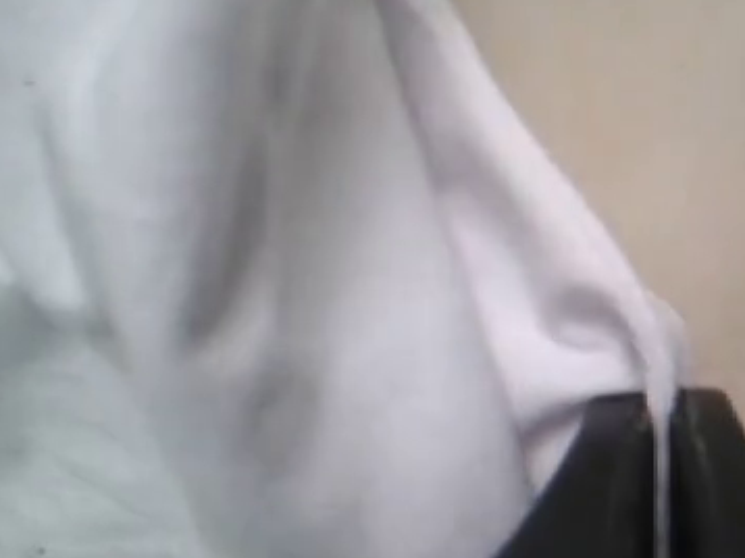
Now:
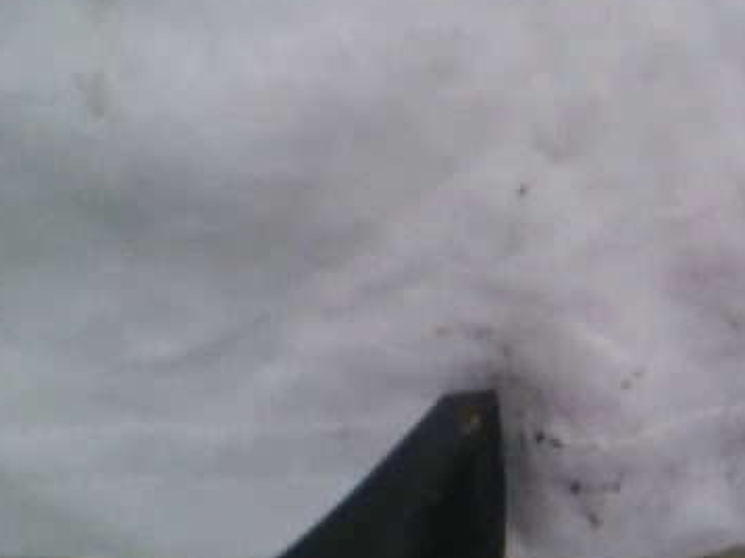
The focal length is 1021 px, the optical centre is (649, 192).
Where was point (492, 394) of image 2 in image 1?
on the gripper
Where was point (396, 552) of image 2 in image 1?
on the gripper
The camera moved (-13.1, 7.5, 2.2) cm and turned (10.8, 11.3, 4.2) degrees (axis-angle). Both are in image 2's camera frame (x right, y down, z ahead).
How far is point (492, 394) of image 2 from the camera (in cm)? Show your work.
In image 1: it moves with the camera, so can't triangulate
Depth by eye ≈ 11.4 cm
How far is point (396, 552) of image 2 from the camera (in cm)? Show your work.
In image 1: it moves with the camera, so can't triangulate
Depth by eye ≈ 8.2 cm
